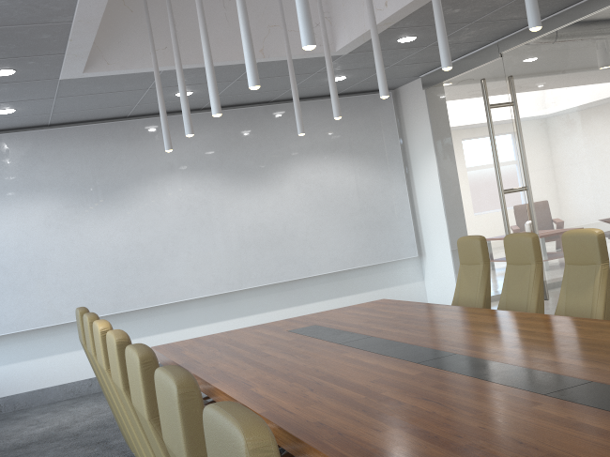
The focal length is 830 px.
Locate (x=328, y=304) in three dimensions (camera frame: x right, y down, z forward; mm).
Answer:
(347, 1093, 12023)

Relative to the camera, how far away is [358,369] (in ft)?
15.9

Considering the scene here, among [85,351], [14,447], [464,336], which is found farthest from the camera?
[14,447]

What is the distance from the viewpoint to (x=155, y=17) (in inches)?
321

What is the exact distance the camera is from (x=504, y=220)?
386 inches

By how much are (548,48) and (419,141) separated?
132 inches

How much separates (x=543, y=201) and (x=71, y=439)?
222 inches

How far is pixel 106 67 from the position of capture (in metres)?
7.98

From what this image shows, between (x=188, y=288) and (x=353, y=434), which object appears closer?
(x=353, y=434)

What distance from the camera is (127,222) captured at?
10937 millimetres

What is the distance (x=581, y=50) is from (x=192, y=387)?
7.01 meters

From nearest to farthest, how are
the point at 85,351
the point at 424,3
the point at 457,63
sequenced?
the point at 85,351 → the point at 424,3 → the point at 457,63

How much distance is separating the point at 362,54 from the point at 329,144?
9.11 feet

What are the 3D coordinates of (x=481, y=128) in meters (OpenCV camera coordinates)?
(2.21, -1.26, 10.31)

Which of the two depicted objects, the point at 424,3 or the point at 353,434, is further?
the point at 424,3

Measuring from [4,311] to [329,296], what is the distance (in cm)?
437

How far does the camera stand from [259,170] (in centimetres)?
1155

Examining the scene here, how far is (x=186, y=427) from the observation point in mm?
2468

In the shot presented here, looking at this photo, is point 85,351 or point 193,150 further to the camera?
point 193,150

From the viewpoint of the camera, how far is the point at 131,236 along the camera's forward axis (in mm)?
10949

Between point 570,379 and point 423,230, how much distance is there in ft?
28.1

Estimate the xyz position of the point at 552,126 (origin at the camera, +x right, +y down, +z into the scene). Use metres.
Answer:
(2.70, -1.12, 8.97)

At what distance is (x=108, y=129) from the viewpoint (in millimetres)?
10902
